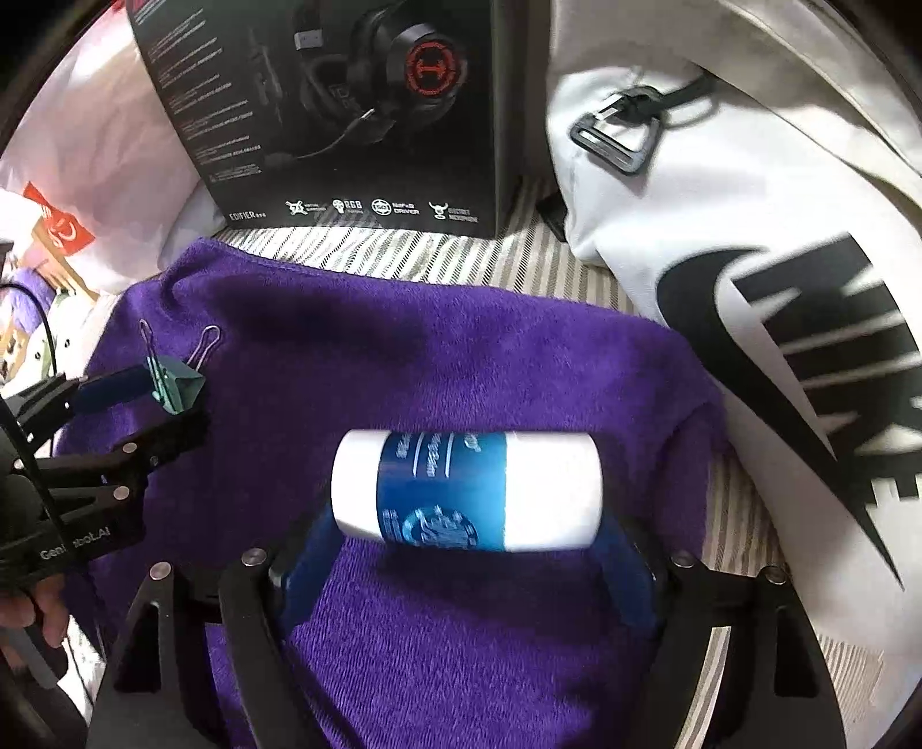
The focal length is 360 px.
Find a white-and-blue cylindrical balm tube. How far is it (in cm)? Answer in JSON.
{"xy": [446, 490], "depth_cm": 9.1}
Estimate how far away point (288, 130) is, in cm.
13.0
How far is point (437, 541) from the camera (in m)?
0.092
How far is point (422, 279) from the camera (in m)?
0.174
